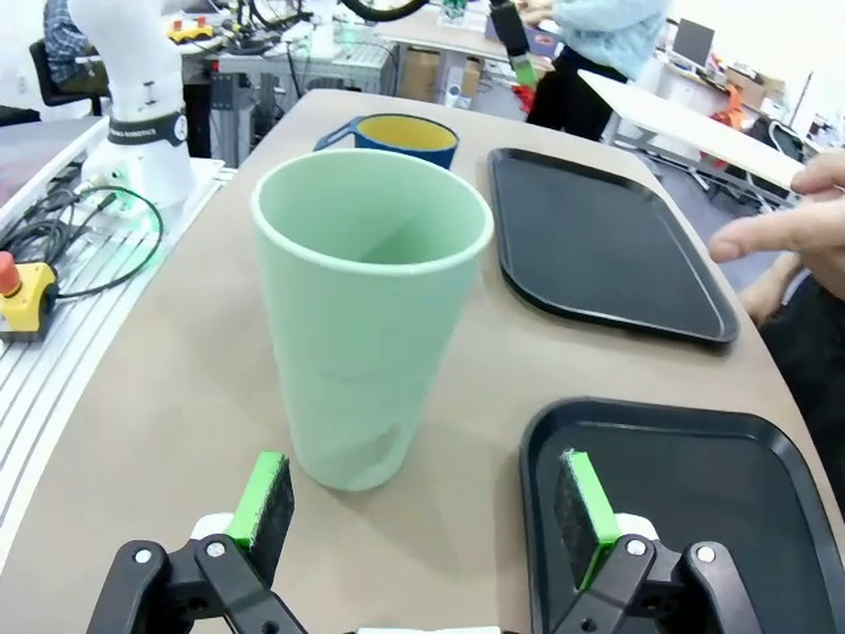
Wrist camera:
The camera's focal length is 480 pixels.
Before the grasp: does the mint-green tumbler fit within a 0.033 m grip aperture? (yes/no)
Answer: No
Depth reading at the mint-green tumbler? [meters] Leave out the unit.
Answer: 0.157
